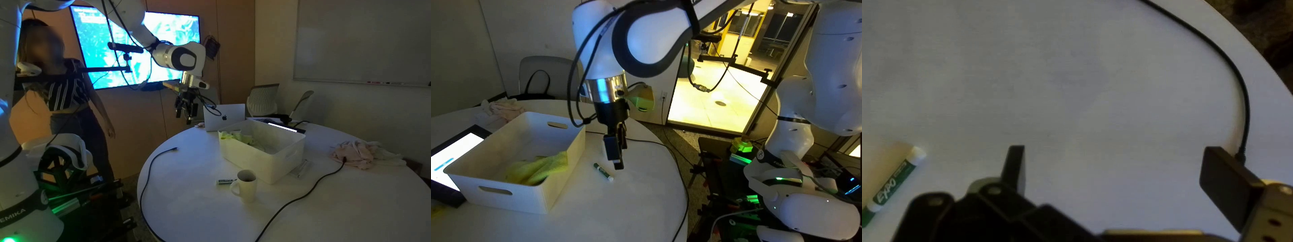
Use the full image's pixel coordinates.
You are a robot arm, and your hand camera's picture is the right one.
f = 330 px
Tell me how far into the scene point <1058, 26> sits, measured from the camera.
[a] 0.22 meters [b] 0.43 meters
[b] 0.43 meters
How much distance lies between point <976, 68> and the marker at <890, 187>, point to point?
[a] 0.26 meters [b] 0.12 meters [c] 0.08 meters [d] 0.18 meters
[d] 0.18 meters
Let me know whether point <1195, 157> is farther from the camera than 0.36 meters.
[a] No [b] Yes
[b] Yes
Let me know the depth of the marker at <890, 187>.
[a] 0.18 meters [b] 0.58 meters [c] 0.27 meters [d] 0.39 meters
[d] 0.39 meters
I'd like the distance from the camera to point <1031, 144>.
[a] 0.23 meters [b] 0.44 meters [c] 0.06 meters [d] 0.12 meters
[b] 0.44 meters
